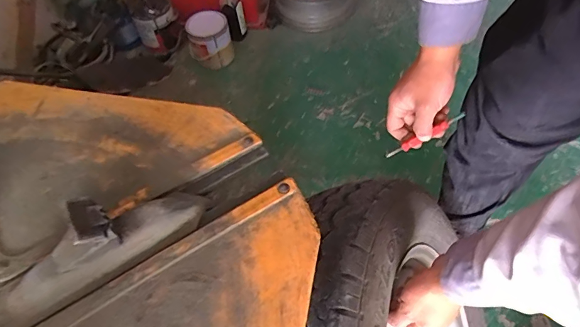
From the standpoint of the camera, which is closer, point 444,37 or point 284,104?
point 444,37

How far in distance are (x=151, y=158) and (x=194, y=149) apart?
0.151 feet

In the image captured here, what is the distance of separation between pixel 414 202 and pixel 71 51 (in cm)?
129.2

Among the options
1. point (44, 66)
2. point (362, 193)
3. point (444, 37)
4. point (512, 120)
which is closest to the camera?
point (444, 37)

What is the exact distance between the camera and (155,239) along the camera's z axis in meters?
0.364

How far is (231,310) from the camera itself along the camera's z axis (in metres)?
0.326

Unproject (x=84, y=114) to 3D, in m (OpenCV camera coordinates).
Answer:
(-0.244, -0.058, 0.465)

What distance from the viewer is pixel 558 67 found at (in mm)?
541

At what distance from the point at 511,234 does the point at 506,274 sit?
38mm

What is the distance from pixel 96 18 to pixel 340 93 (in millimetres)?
919

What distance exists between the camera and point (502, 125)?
0.639 m

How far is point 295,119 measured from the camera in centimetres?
133.9

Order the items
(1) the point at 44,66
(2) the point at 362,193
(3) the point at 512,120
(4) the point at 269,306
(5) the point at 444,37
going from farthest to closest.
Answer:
(1) the point at 44,66 → (3) the point at 512,120 → (2) the point at 362,193 → (5) the point at 444,37 → (4) the point at 269,306

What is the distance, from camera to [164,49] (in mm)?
1545

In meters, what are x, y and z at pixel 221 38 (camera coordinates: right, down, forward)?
(-0.247, -0.452, 1.418)

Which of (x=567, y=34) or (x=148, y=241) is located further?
(x=567, y=34)

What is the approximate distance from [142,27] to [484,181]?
4.052 feet

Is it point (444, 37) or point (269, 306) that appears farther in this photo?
point (444, 37)

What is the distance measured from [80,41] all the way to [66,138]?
1116 mm

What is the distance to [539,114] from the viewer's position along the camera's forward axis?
1.983 ft

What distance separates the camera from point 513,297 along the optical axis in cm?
36.7

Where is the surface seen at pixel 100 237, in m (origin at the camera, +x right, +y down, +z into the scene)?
(-0.150, 0.059, 0.309)

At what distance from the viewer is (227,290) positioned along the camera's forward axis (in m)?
0.335
